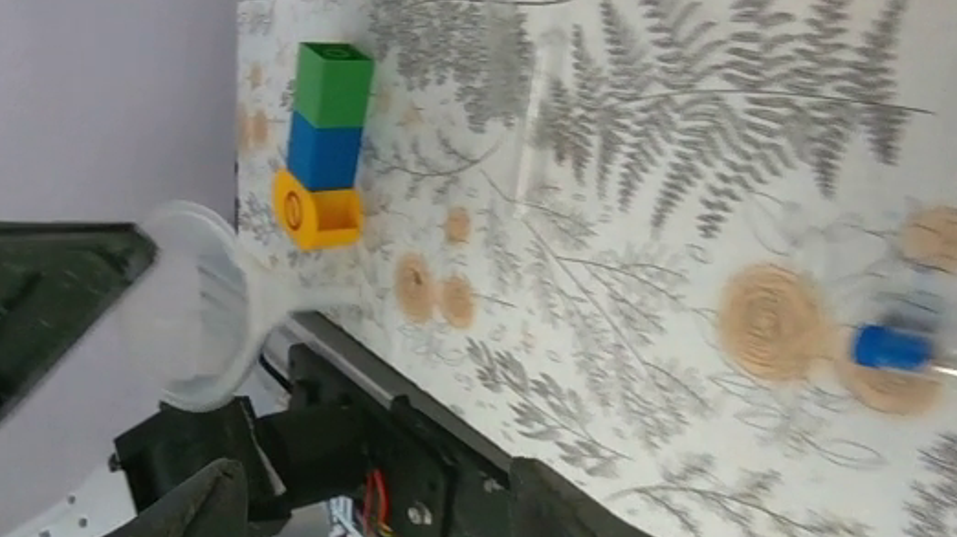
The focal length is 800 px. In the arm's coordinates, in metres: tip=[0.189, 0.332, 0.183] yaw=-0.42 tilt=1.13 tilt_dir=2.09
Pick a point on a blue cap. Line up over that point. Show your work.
Blue cap: pixel (890, 350)
Where the gripper would land: (869, 353)
Error right in the picture ≈ 0.005 m
Error up in the picture ≈ 0.001 m
Picture right, in the arm's axes = (cos(yaw), sin(yaw)) = (cos(-0.42), sin(-0.42)) = (0.913, -0.408)
Picture up, in the arm's axes = (-sin(yaw), cos(yaw)) = (0.408, 0.913)
Move = error right × picture right + error up × picture up = 0.005 × (0.913, -0.408) + 0.001 × (0.408, 0.913) = (0.005, -0.001) m
Target = tip + move = (0.189, 0.332) + (0.005, -0.001) = (0.194, 0.331) m
Distance to move = √(0.005² + (-0.001)²) = 0.005 m
Lined up before the move (within 0.02 m)? 0.005 < 0.02, so yes
